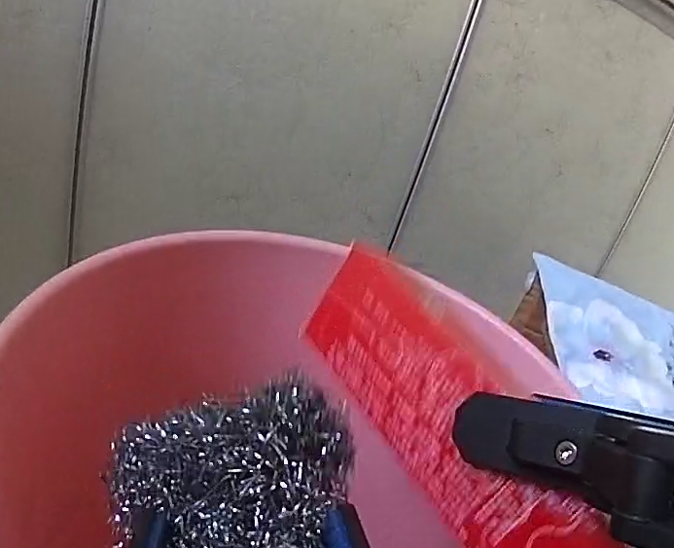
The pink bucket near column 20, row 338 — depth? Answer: Around 166 mm
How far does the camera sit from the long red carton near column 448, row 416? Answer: Around 170 mm
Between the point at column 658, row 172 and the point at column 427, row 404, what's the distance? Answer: Around 857 mm
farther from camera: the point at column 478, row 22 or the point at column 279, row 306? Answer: The point at column 478, row 22
